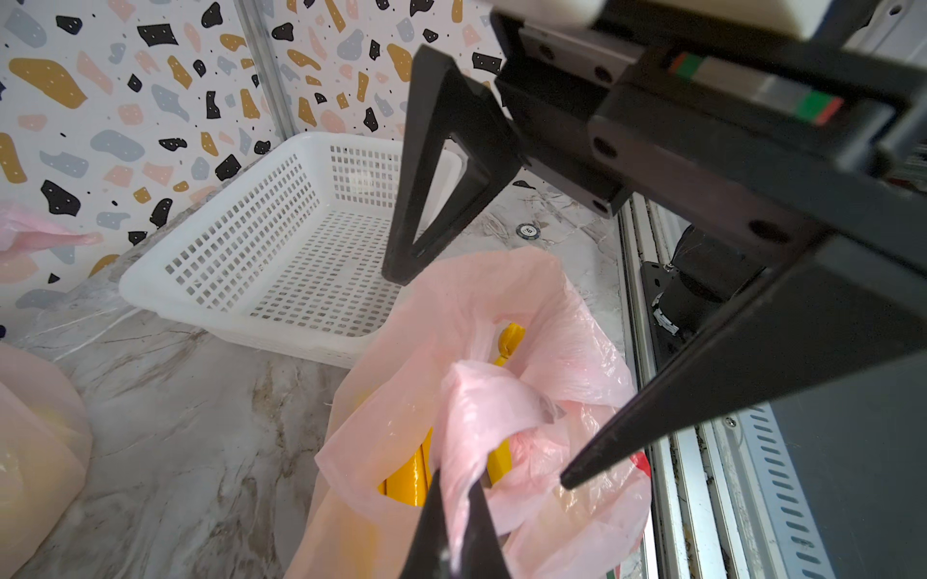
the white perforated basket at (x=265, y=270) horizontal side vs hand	left
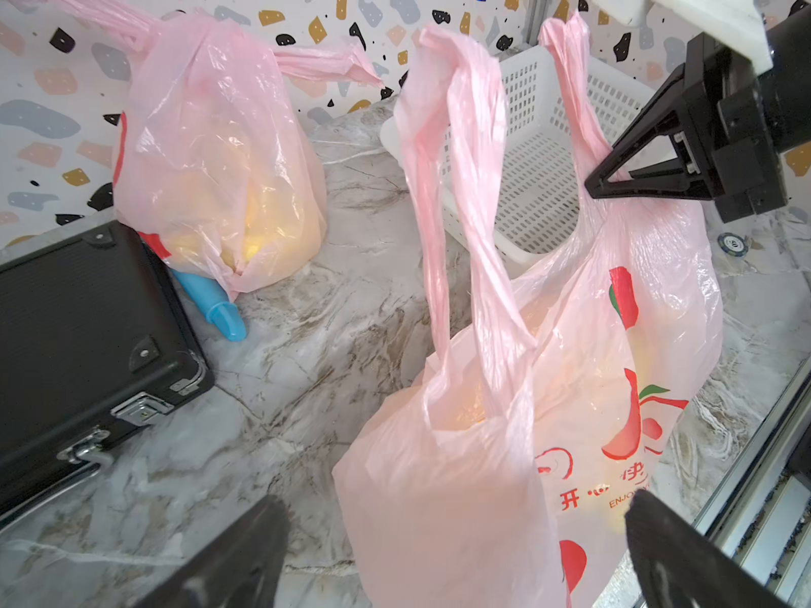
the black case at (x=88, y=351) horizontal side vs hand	left
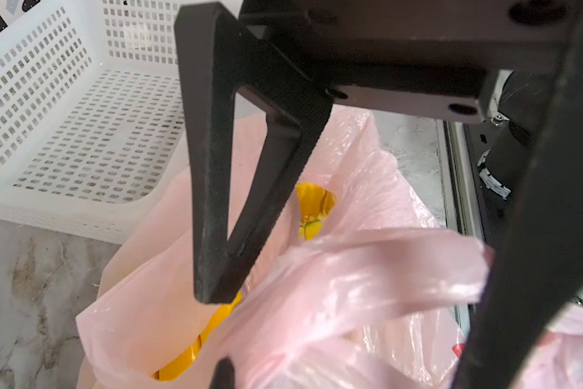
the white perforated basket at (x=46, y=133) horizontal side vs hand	left
